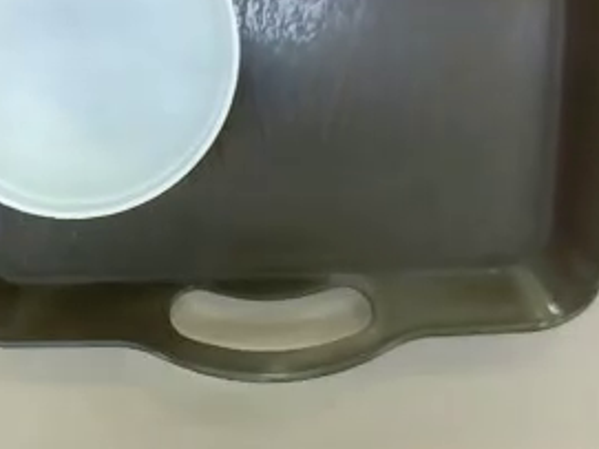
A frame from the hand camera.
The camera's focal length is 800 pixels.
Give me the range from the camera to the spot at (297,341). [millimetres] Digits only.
333
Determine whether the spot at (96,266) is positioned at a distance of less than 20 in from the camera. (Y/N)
Y.
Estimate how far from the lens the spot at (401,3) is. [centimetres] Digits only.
31.4
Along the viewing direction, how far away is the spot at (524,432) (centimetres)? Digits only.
38.4
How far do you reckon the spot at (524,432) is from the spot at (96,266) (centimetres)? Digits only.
22.4
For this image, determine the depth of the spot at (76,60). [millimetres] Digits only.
304
